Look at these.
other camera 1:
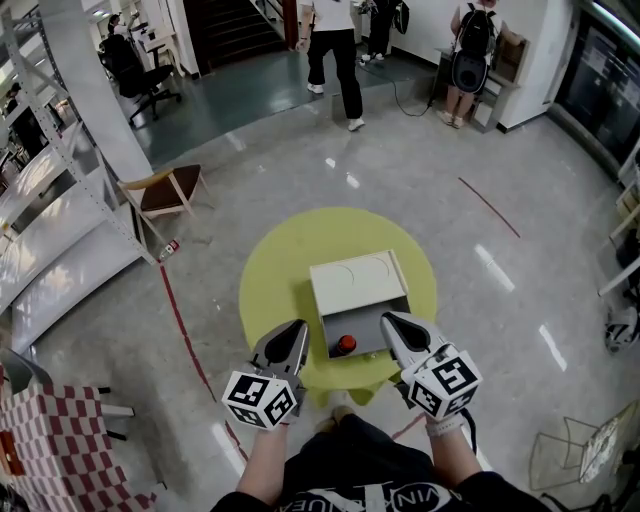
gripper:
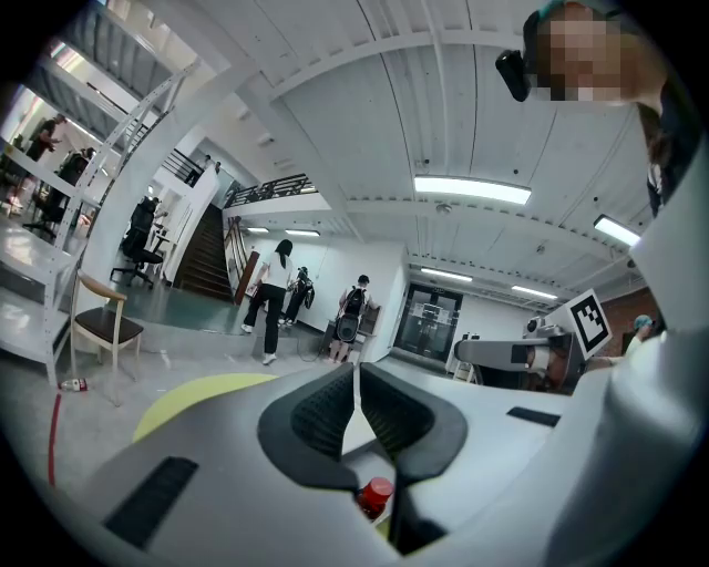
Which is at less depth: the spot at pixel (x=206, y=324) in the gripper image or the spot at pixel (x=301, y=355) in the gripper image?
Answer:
The spot at pixel (x=206, y=324) in the gripper image.
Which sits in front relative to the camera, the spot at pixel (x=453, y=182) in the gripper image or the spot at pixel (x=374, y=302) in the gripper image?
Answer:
The spot at pixel (x=453, y=182) in the gripper image.
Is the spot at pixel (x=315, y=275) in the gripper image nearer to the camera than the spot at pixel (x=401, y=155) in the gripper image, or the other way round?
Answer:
The spot at pixel (x=401, y=155) in the gripper image.
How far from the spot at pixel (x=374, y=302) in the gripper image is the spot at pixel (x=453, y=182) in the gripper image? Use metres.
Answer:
2.64 m.
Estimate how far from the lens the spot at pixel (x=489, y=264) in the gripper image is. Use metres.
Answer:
3.22 m.
